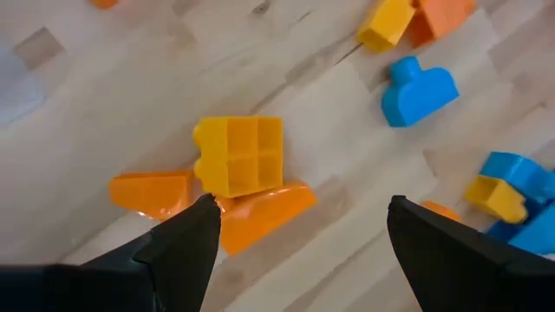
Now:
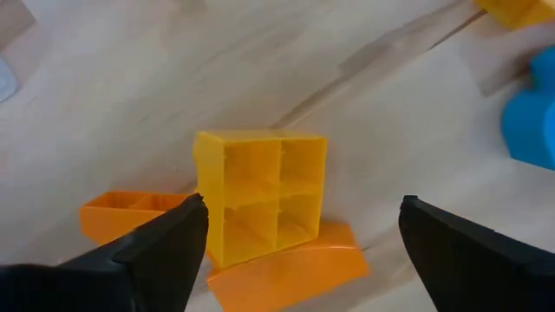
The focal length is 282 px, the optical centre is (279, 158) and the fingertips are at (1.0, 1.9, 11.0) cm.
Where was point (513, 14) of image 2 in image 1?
[377, 44]
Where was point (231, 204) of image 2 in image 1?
[231, 157]
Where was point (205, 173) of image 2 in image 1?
[207, 144]
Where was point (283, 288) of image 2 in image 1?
[263, 220]
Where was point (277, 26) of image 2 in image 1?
[243, 52]
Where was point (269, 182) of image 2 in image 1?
[251, 145]
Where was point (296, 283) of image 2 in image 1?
[271, 216]
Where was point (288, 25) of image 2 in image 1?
[250, 52]
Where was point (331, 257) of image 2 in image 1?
[292, 194]
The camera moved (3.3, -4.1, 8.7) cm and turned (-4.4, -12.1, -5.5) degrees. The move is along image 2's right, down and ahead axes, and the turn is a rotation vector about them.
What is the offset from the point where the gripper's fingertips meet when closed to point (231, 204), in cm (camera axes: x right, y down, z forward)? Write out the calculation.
Same point in image 1: (231, 157)
Lens distortion: small
With the camera's turn undone = (231, 157) rotated by (4.4, 12.1, 5.5) degrees = (292, 134)
Parallax in y = 134 − 204 = -70 px
Pixels from centre = 134 − 158 = -24 px
Depth = (focal length × move down − pixels from centre × move ahead) / parallax = (282 × (-4.1) − (-24) × 8.7) / (-70) = (-1156.2 − (-208.8)) / (-70) = -947.4 / (-70) = 13.5 cm
Right of the camera = (x − centre x) × depth / focal length = (231 − 279) × 13.5 / 282 = -2.3 cm
Down from the camera = (y − centre y) × depth / focal length = (204 − 158) × 13.5 / 282 = 2.2 cm
Offset = (right, down, depth) − fingertips = (-2.3, 2.2, 13.5) − (1.0, 1.9, 11.0) = (-3.3, 0.3, 2.5) cm
Would closing now pinch that exact spot? no
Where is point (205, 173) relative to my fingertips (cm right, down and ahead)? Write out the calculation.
Same point in image 1: (207, 144)
Lens distortion: small
With the camera's turn undone = (207, 144) rotated by (4.4, 12.1, 5.5) degrees = (270, 119)
Parallax in x = 270 − 205 = 65 px
Pixels from centre = 270 − 279 = -9 px
Depth = (focal length × move right − pixels from centre × move ahead) / parallax = (282 × 3.3 − (-9) × 8.7) / 65 = (930.6 − (-78.3)) / 65 = 1008.9 / 65 = 15.5 cm
Right of the camera = (x − centre x) × depth / focal length = (205 − 279) × 15.5 / 282 = -4.1 cm
Down from the camera = (y − centre y) × depth / focal length = (173 − 158) × 15.5 / 282 = 0.8 cm
Offset = (right, down, depth) − fingertips = (-4.1, 0.8, 15.5) − (1.0, 1.9, 11.0) = (-5.1, -1.1, 4.5) cm
Would closing now pinch that exact spot? no
